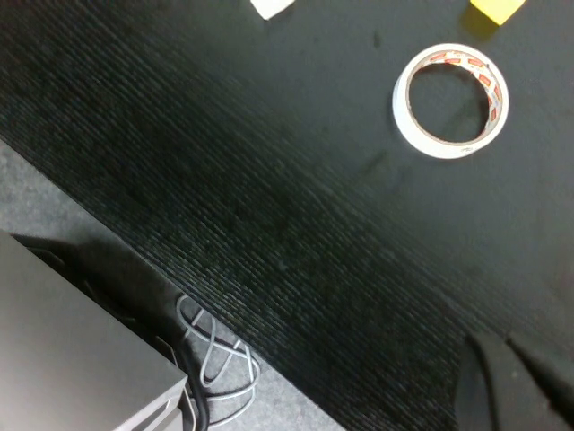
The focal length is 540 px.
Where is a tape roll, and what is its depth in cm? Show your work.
Position in the image: (455, 54)
Edges: (398, 126), (501, 74)
Size in the image = sqrt((501 - 398)^2 + (126 - 74)^2) = 115 px
True size ≈ 9.8 cm
Depth = focal length * true size / size in the image = 540 * 9.8 / 115 = 46.0 cm
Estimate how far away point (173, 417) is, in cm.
101.9
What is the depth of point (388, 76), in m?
0.468
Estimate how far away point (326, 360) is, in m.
0.426
